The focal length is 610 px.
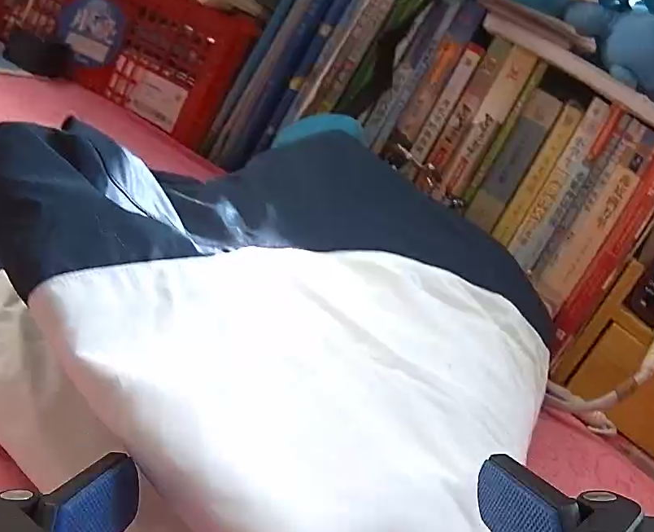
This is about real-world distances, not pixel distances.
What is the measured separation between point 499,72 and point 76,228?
1.425 ft

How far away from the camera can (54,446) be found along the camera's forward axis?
0.533 feet

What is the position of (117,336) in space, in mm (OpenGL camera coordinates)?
(-49, -16, -135)

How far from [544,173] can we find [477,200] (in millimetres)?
67

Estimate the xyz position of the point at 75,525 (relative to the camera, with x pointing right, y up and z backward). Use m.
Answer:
(-0.045, -0.045, -0.094)

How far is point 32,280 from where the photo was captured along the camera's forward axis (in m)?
0.14

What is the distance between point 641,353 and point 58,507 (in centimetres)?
45.2

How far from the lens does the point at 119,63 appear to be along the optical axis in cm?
56.4

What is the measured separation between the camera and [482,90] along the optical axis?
502mm

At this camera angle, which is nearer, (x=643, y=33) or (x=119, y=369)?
(x=119, y=369)

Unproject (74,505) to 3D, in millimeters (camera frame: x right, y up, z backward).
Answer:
(-45, -41, -95)

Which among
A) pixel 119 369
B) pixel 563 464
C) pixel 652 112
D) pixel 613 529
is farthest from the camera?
pixel 652 112

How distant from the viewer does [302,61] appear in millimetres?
515

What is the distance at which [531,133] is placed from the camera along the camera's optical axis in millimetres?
511

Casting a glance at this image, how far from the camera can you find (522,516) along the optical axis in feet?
0.38

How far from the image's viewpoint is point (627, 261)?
0.45 metres

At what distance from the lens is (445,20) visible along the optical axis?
0.49 meters

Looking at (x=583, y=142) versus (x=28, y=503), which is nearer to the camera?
(x=28, y=503)

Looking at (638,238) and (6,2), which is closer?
(638,238)

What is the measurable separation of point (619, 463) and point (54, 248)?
42.4 cm

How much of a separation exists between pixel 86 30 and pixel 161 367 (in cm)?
56.0

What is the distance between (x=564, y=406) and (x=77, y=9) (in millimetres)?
605

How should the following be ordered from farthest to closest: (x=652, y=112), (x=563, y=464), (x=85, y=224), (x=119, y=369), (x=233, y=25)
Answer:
1. (x=233, y=25)
2. (x=652, y=112)
3. (x=563, y=464)
4. (x=85, y=224)
5. (x=119, y=369)
